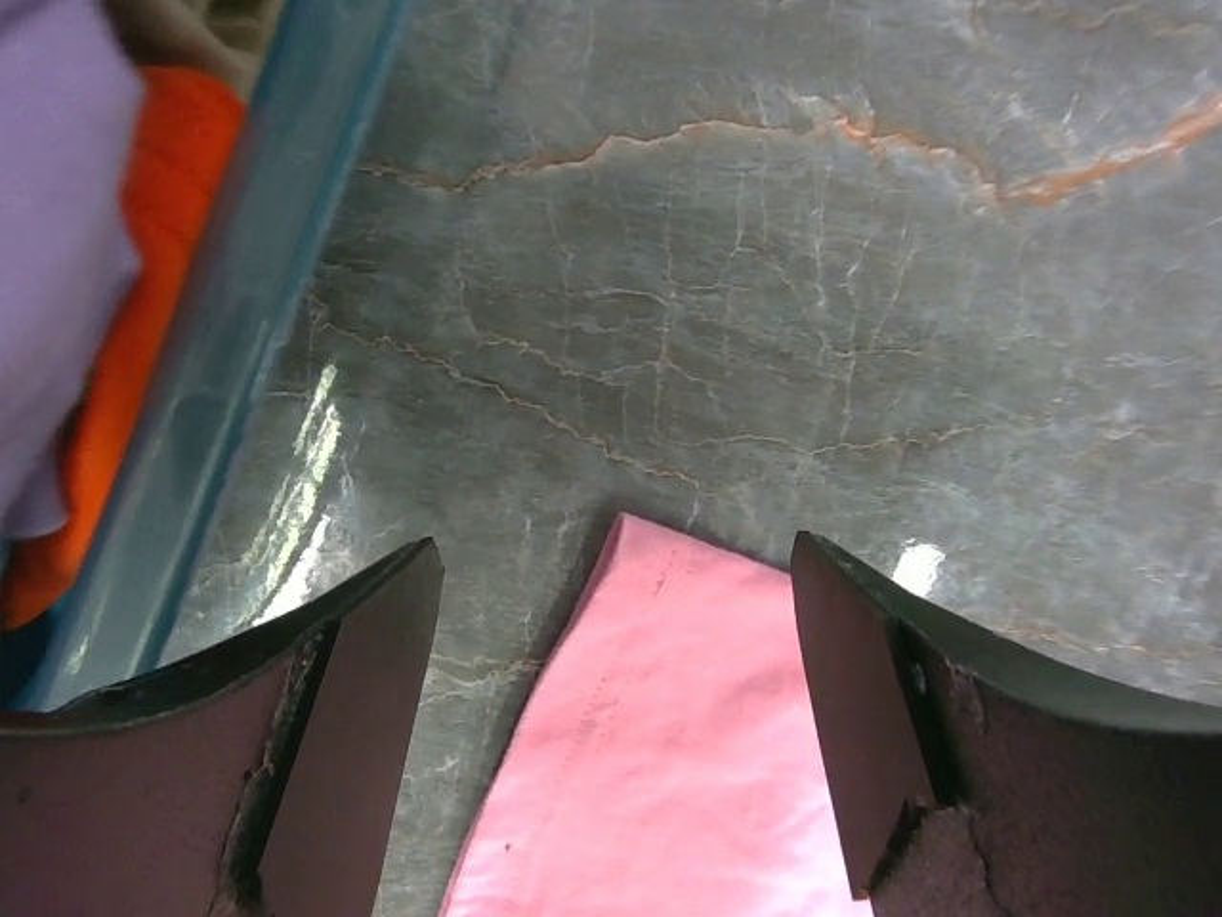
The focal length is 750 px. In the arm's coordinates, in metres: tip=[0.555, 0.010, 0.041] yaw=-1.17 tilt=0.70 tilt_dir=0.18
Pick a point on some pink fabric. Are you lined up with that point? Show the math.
Pink fabric: at (659, 791)
Where the gripper would land if lowered vertically: (594, 519)
Offset right in the picture ≈ 0.015 m
Offset up in the picture ≈ -0.074 m
Picture right, in the arm's axes = (cos(yaw), sin(yaw)) = (cos(-1.17), sin(-1.17)) = (0.390, -0.921)
Picture up, in the arm's axes = (-sin(yaw), cos(yaw)) = (0.921, 0.390)
Move = offset right * picture right + offset up * picture up = 0.015 * (0.390, -0.921) + (-0.074) * (0.921, 0.390) = (-0.062, -0.043) m
Goal = tip + move = (0.555, 0.010) + (-0.062, -0.043) = (0.493, -0.033) m
Distance to move = sqrt((-0.062)^2 + (-0.043)^2) = 0.075 m
Lined up (within 0.02 m)? 0.075 >= 0.02, so no
